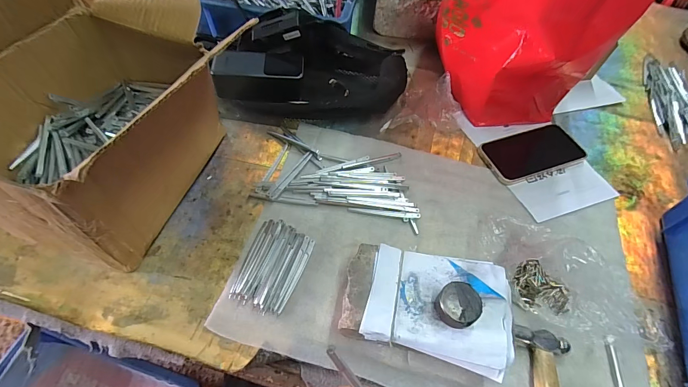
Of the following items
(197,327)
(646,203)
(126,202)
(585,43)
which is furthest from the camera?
(646,203)

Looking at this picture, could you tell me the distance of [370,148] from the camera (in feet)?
1.595

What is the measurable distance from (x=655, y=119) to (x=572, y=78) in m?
0.191

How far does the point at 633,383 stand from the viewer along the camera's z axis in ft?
1.109

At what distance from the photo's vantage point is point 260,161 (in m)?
0.470

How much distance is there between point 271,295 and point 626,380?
36.4cm

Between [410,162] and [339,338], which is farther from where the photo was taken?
[410,162]

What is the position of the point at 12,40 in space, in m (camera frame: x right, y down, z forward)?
(-0.313, -0.145, 0.326)

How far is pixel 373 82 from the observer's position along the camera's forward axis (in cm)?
54.1

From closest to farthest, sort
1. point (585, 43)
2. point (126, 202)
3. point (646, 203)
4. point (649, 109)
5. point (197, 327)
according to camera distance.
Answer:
1. point (126, 202)
2. point (197, 327)
3. point (585, 43)
4. point (646, 203)
5. point (649, 109)

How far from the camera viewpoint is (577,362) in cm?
34.8

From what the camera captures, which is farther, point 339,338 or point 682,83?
point 682,83

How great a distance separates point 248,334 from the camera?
33.9 cm

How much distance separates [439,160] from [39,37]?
1.555 ft

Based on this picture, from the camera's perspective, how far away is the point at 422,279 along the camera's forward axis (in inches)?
13.69

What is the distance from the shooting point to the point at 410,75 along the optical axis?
560 millimetres

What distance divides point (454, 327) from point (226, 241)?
262 mm

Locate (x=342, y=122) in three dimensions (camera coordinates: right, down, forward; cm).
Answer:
(-0.2, -10.6, 51.3)

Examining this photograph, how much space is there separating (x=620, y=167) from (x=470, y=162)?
0.221m

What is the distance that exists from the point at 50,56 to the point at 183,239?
0.775 ft

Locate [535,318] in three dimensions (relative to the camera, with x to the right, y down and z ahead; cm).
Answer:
(20.5, 13.4, 36.9)

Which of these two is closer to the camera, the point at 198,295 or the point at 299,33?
the point at 198,295

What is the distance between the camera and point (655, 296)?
39.3cm
